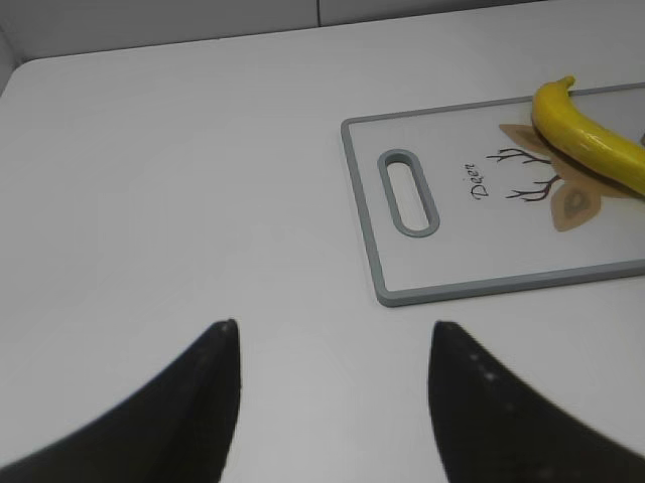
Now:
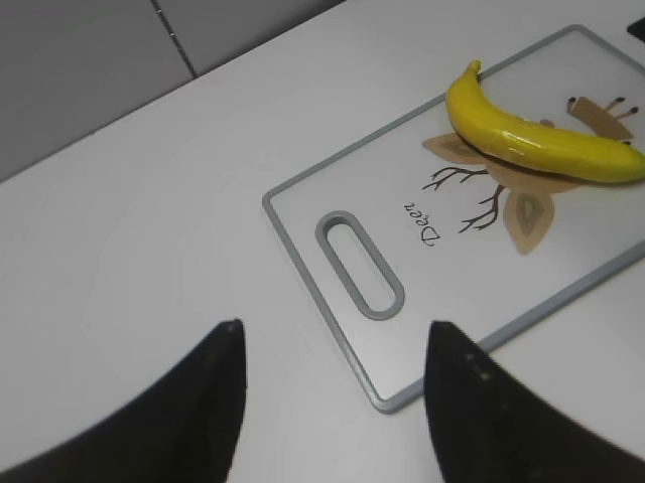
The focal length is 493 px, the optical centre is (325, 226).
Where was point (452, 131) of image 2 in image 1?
[529, 124]
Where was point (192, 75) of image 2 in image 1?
[318, 24]
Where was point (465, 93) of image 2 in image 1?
[554, 92]
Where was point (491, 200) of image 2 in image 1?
[545, 184]
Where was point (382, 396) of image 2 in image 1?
[389, 289]
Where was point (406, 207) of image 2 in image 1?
[466, 166]
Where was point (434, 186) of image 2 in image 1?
[498, 158]
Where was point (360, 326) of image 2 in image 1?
[390, 234]
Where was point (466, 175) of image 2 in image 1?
[529, 159]
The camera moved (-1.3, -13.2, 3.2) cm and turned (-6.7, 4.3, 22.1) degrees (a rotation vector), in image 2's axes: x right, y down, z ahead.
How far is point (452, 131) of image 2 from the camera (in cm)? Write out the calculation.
Same point in image 1: (529, 124)
Lens distortion: small
Without the rotation = (529, 124) rotated by (6.7, -4.3, -22.1) degrees = (430, 2)
Parallax in y = 2 - 131 = -129 px
Pixels from centre = 2 - 226 = -224 px
Depth = (focal length * move down - pixels from centre * move ahead) / parallax = (493 * (-13.2) - (-224) * 3.2) / (-129) = (-6507.6 - (-716.8)) / (-129) = -5790.8 / (-129) = 44.9 cm
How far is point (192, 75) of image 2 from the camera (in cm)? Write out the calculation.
Same point in image 1: (318, 24)
Lens distortion: small
Without the rotation = (318, 24) rotated by (6.7, -4.3, -22.1) degrees = (188, -22)
Parallax in y = -22 - 75 = -97 px
Pixels from centre = -22 - 226 = -248 px
Depth = (focal length * move down - pixels from centre * move ahead) / parallax = (493 * (-13.2) - (-248) * 3.2) / (-97) = (-6507.6 - (-793.6)) / (-97) = -5714 / (-97) = 58.9 cm
